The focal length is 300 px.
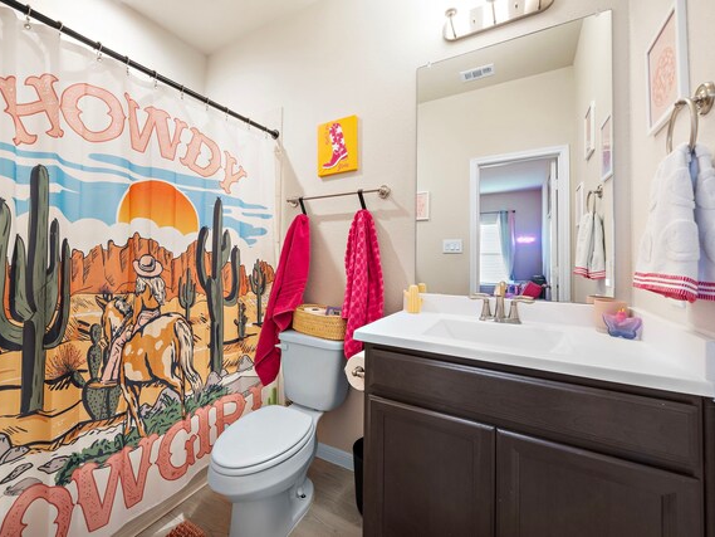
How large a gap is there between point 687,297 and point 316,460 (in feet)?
5.84

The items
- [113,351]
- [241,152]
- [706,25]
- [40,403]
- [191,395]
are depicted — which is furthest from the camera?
[241,152]

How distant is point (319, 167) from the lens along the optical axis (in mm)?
1745

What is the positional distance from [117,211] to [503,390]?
151cm

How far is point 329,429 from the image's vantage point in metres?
1.73

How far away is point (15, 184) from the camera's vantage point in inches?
36.0

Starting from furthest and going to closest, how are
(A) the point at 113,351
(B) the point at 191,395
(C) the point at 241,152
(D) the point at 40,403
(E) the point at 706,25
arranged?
(C) the point at 241,152 > (B) the point at 191,395 > (A) the point at 113,351 > (D) the point at 40,403 > (E) the point at 706,25

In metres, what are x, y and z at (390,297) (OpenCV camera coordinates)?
(0.17, 0.15, 1.57)

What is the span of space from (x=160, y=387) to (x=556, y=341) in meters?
1.62

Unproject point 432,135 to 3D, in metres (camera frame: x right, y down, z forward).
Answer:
(0.36, -0.64, 1.46)

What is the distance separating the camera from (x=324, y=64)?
173 centimetres

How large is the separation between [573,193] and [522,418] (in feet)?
3.04

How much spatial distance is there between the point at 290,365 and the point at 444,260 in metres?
0.96

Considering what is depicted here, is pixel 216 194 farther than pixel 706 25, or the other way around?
pixel 216 194

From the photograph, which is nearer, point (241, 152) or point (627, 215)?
point (627, 215)

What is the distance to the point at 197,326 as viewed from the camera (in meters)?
1.43

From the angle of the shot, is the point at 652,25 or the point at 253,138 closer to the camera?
the point at 652,25

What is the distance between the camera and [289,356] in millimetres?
1585

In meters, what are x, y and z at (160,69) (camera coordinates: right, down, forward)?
(-1.29, -1.29, 1.88)

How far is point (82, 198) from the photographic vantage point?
1.06 meters

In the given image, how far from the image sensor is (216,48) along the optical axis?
83.5 inches

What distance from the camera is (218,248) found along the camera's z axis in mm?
1526

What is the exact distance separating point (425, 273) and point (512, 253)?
383 mm
